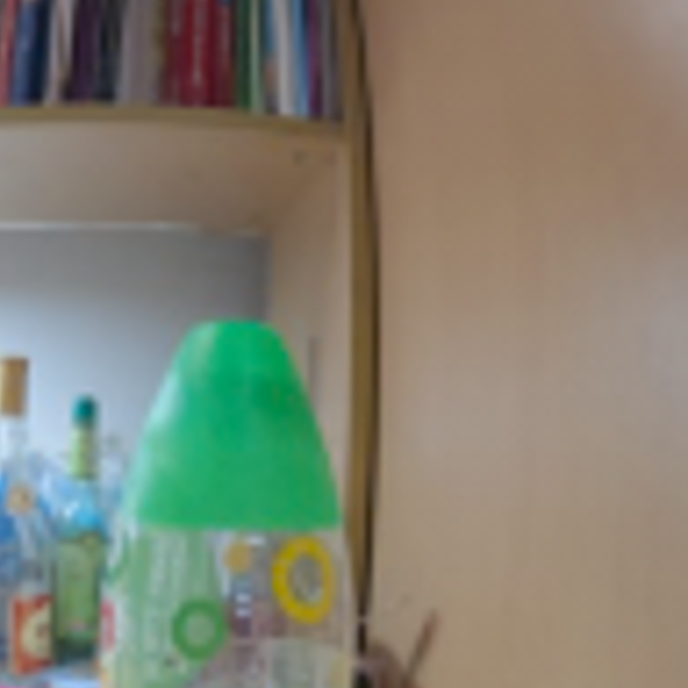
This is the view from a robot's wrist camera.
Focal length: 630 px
Query: I need the actual distance from point (96,175) to the bookshelf @ (25,32), not the on-screen one. Reply in plain English.
Result: It's about 15.7 cm.
Query: Estimate the distance between the camera and point (75,619). Reply in plain English.
Result: Close to 46.7 cm.
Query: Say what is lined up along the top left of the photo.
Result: A row of books in various colours is lined up there.
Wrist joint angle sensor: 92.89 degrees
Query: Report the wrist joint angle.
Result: The wrist joint angle is 92.89 degrees.
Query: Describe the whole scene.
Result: A clear container with a green top and coloured ring patterns stands in front of a pale wooden shelf unit. Glass bottles are on the left, and a row of books sits on the shelf above. A plain tan surface fills the right side of this blurry photo.
Query: Is point (684,154) or is the bookshelf @ (25,32) the farther one from the camera? Reply in plain English.
Result: The farther one is the bookshelf @ (25,32).
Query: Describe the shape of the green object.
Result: It is a tapered cone or dome with a rounded, flattened top.
